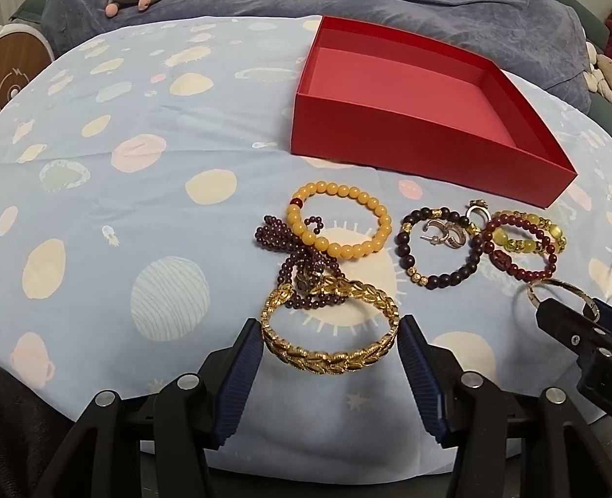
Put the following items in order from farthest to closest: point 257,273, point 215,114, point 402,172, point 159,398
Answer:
point 215,114, point 402,172, point 257,273, point 159,398

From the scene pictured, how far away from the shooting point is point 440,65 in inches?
12.87

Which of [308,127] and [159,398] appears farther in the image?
[308,127]

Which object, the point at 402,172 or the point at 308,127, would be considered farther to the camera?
the point at 402,172

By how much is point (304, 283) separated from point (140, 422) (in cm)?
10.5

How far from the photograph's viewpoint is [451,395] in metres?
0.068

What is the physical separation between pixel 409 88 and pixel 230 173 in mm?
236

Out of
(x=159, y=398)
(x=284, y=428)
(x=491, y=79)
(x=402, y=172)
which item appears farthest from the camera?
(x=491, y=79)

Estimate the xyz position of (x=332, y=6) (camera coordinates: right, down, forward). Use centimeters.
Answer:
(6.5, -74.3, 70.0)

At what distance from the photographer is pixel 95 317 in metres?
0.135

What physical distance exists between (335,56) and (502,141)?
22.4cm

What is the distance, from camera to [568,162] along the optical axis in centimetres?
18.3

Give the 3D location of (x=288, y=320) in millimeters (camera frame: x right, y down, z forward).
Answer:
(-9, 36, 148)

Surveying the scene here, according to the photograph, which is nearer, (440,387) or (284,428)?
(440,387)

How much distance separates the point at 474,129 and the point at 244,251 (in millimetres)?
268

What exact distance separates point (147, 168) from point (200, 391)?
180mm

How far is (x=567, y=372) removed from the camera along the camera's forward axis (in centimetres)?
13.2

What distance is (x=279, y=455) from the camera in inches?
4.41

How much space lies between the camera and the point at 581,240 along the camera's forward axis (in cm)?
20.0

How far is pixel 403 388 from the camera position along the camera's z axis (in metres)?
0.131

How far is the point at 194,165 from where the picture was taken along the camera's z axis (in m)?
0.200

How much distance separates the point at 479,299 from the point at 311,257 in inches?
4.19

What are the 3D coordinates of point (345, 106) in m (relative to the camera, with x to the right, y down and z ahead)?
(0.023, -0.089, 0.171)
